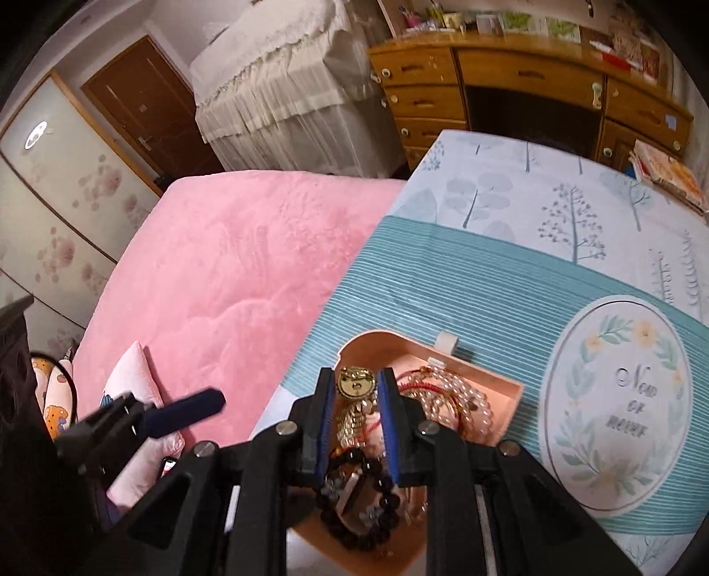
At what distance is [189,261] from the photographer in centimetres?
71.8

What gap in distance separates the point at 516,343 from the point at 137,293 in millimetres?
1193

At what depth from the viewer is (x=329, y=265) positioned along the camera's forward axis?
481mm

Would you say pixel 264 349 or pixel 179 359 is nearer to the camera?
pixel 264 349

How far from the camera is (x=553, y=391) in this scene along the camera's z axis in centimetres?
16.8

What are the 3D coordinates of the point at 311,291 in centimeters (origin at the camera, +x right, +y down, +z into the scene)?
(-7.8, -2.4, 47.1)

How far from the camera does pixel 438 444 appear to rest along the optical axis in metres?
0.071

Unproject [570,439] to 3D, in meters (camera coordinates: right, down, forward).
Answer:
(0.170, 0.106, 0.143)

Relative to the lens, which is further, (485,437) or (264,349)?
(264,349)

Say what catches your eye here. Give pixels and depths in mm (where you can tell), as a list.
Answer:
- pink tray [496, 390]
- little gold brooch [356, 384]: 125 mm
- black bead bracelet [355, 527]

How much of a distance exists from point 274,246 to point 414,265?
39.1cm

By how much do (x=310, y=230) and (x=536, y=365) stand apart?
481 millimetres

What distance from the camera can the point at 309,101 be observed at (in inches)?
36.41

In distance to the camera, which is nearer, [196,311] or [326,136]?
[196,311]

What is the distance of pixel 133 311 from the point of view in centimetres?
77.7

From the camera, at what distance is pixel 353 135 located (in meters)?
1.013

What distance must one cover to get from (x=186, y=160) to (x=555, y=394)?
324.3cm

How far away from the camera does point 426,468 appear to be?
0.067m
